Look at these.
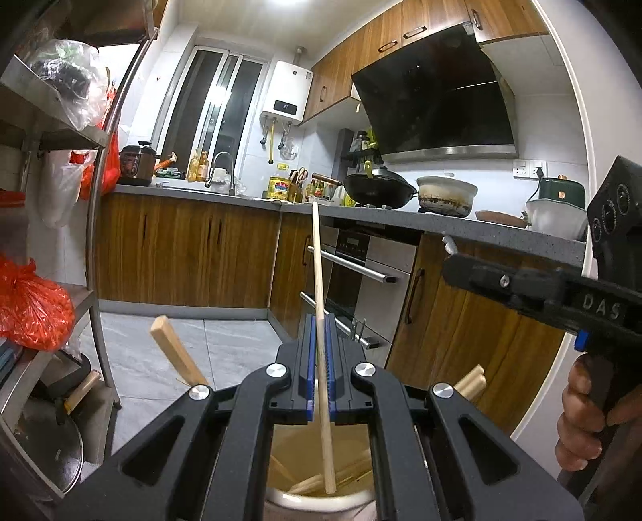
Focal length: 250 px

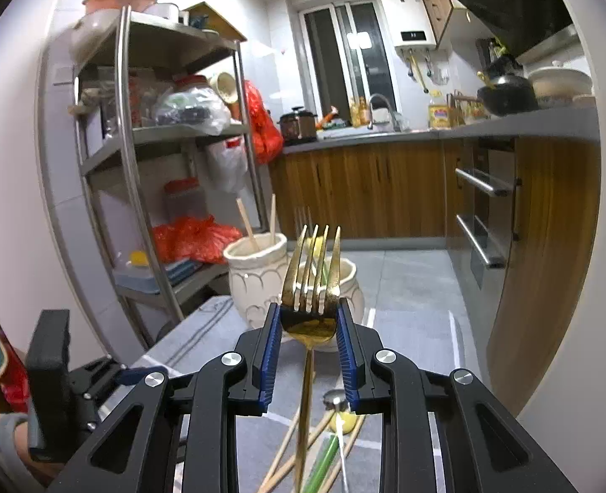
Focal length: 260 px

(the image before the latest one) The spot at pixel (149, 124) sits 128.7 centimeters from the camera.
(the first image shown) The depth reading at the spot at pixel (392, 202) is 108.9 centimeters.
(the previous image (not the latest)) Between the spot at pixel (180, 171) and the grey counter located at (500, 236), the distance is 211.1 centimeters.
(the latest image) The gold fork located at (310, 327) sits 12.1 centimeters from the camera.
